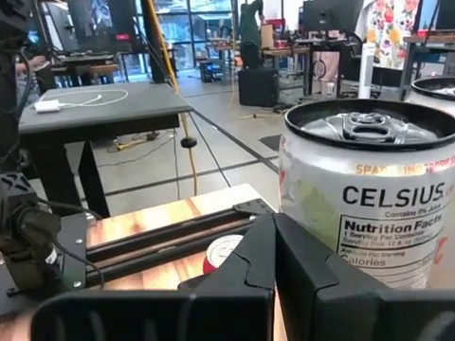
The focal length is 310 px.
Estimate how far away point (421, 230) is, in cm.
9.7
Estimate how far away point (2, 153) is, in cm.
36.0
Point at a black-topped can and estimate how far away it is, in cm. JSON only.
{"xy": [370, 157], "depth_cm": 8.8}
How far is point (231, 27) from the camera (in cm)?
544.7
